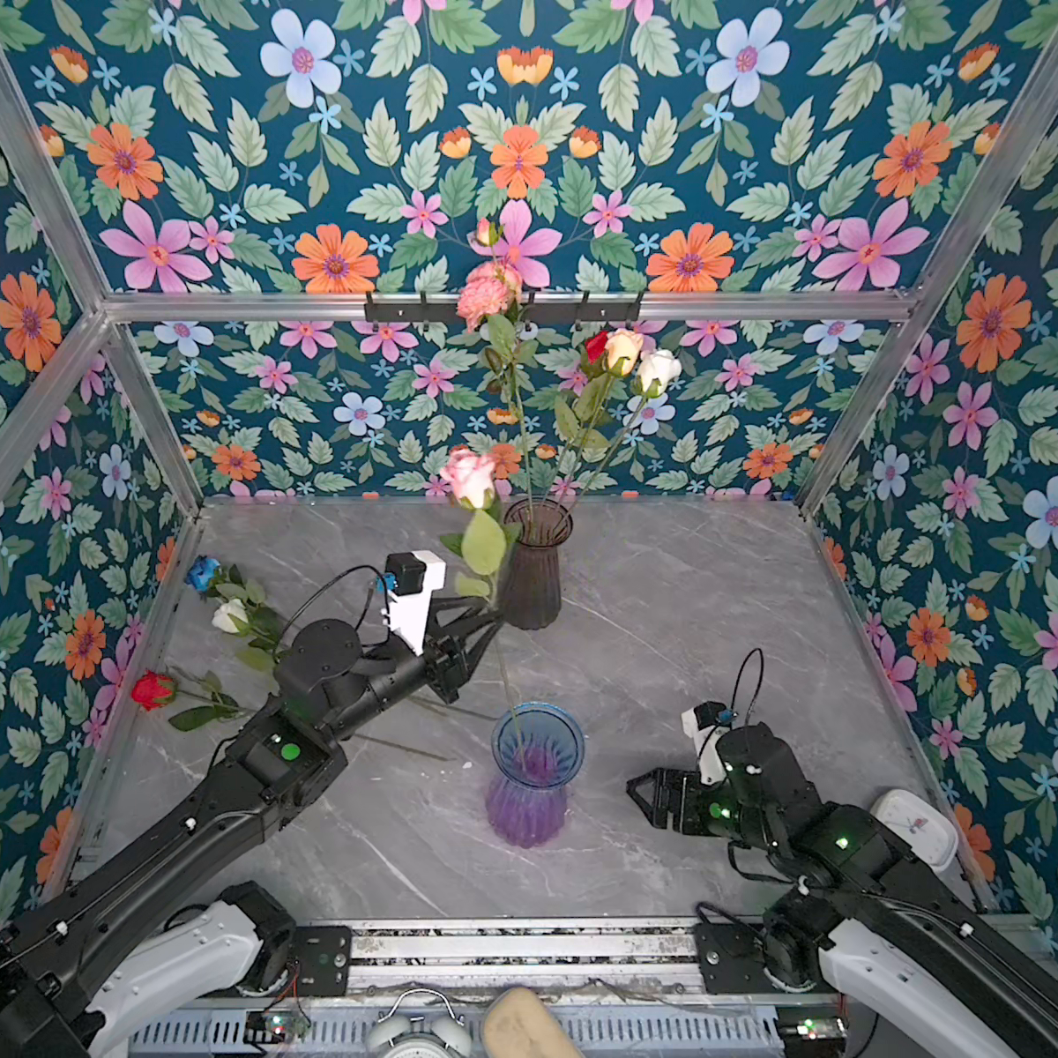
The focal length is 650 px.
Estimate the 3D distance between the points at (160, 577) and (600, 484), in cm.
83.2
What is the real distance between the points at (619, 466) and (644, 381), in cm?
41.3
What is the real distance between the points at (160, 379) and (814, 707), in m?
1.14
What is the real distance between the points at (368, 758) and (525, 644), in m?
0.30
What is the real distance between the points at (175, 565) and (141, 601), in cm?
11.2
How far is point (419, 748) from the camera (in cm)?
92.2
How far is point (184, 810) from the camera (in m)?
0.49
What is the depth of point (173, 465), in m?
1.16
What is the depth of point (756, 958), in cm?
74.5
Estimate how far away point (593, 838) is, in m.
0.84
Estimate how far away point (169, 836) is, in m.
0.48
